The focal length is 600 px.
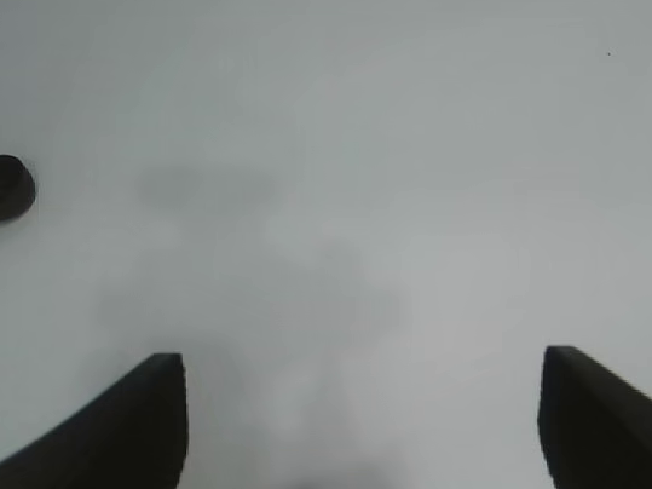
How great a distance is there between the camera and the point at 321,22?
50.5cm

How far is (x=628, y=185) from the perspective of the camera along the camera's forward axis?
40.1 centimetres

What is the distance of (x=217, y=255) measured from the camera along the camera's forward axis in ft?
1.30

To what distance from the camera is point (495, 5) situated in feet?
1.64

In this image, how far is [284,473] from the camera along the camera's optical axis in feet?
1.07

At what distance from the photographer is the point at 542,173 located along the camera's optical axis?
41.0cm

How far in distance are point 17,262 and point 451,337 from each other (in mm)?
282

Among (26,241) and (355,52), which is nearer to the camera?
(26,241)

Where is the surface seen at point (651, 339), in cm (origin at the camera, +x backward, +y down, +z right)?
(-34.7, 5.5, 18.8)

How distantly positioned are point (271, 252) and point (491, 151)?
0.559 ft

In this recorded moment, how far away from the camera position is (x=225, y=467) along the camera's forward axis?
0.11 metres

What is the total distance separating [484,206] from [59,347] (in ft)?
0.92

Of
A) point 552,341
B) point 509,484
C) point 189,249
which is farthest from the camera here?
point 189,249

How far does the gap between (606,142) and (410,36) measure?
17.5 cm

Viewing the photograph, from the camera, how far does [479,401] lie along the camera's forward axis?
0.34 m

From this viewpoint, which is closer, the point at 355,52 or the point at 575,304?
the point at 575,304

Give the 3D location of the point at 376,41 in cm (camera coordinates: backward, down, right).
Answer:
(-48.9, -16.5, 4.1)

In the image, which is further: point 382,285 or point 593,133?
point 593,133

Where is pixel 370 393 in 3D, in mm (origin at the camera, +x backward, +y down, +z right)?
(-343, 84, 25)

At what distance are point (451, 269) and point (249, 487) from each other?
6.77 inches

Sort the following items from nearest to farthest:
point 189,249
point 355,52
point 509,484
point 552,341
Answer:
point 509,484, point 552,341, point 189,249, point 355,52

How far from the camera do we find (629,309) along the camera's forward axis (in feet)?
1.17
